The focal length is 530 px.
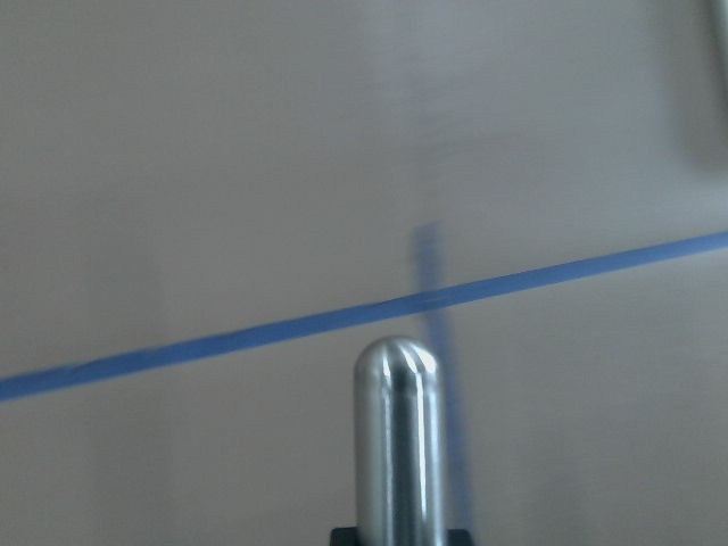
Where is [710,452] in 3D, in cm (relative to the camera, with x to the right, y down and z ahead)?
(20.4, 10.4, 31.1)

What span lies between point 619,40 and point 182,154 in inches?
10.59

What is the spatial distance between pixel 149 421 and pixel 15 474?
0.187ft

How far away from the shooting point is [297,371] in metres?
0.26

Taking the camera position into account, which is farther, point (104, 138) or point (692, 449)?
point (692, 449)

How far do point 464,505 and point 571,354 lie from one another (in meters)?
0.10

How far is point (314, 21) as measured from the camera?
277 millimetres

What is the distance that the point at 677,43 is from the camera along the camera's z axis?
1.098 ft

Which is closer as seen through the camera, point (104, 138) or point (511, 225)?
point (104, 138)

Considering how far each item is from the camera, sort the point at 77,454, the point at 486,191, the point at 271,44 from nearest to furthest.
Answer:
1. the point at 77,454
2. the point at 271,44
3. the point at 486,191

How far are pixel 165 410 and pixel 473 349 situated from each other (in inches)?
6.13

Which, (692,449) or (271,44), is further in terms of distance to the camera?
(692,449)

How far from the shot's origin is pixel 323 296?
0.26m

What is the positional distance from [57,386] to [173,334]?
2.06 inches

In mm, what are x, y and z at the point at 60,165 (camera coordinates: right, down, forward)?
(-138, -50, 241)

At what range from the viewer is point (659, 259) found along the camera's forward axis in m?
0.32

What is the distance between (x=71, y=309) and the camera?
23.5 centimetres

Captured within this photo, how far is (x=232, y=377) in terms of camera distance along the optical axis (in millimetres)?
249

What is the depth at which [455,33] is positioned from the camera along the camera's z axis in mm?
297

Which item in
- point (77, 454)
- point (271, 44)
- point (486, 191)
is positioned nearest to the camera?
point (77, 454)

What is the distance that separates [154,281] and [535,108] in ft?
0.75

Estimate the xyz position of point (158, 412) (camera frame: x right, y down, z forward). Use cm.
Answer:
(-9.3, 6.2, 24.0)

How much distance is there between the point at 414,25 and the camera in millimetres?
291
